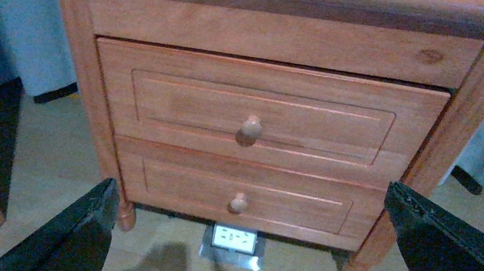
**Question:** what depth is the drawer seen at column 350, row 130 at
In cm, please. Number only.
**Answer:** 36.7

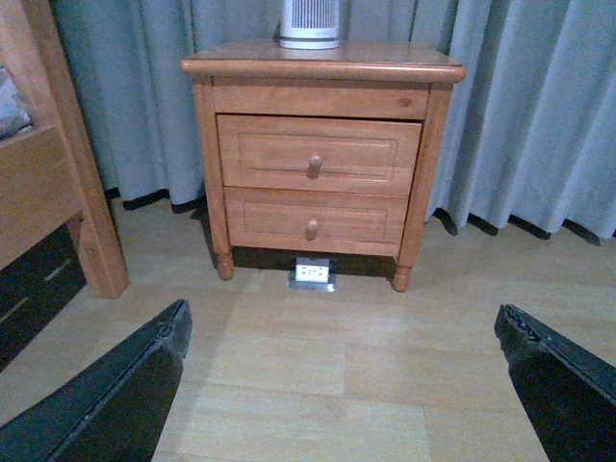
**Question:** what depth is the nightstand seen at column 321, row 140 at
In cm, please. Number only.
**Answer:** 70.6

